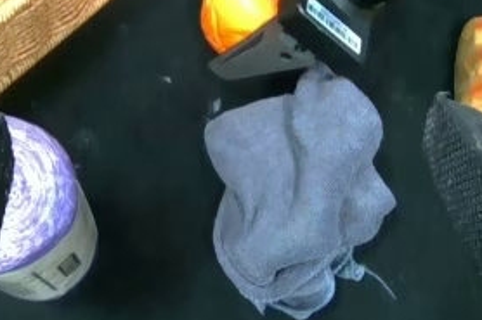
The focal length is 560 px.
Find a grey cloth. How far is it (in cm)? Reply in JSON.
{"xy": [293, 144], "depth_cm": 29.1}
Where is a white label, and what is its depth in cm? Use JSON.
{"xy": [319, 14], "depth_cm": 26.7}
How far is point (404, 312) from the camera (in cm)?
31.2
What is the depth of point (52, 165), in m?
0.214
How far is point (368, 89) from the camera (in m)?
0.362
